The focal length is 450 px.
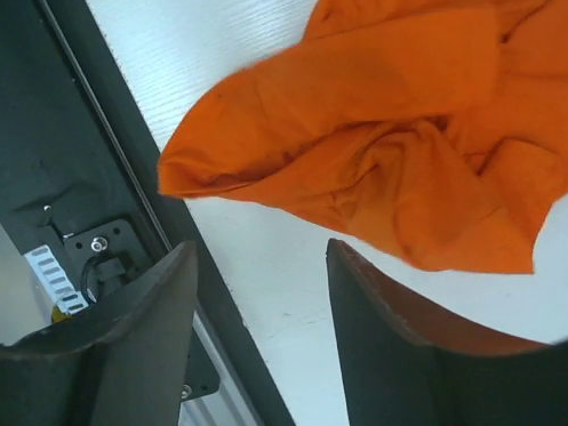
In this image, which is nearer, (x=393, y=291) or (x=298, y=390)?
(x=393, y=291)

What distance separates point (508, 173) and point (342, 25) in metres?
0.17

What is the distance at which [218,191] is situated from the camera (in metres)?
0.34

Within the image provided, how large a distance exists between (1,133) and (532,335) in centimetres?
49.0

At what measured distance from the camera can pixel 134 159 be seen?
365 mm

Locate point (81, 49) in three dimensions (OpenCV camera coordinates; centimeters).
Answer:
(-15.8, -12.8, 33.6)

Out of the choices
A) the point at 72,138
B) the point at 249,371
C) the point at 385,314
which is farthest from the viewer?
the point at 249,371

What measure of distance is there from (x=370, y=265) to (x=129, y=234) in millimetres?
314

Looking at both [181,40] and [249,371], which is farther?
[249,371]

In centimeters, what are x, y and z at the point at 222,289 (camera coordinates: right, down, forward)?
(-5.6, 6.9, 40.4)

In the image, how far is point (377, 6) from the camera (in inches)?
11.83

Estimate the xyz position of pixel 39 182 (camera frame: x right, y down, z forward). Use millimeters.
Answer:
(-211, -26, 372)

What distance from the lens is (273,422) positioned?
1.497 ft

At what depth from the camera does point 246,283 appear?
1.315ft

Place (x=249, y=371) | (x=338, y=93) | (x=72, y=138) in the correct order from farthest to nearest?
(x=249, y=371)
(x=72, y=138)
(x=338, y=93)

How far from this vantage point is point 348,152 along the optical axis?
1.082 ft

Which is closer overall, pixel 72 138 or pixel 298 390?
pixel 72 138

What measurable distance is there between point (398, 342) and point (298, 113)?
25.7 centimetres

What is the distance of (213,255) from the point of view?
1.287 feet

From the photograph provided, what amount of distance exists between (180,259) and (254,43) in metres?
0.25

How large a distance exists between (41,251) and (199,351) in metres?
0.17

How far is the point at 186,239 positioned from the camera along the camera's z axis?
389mm

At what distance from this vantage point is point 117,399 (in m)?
0.07
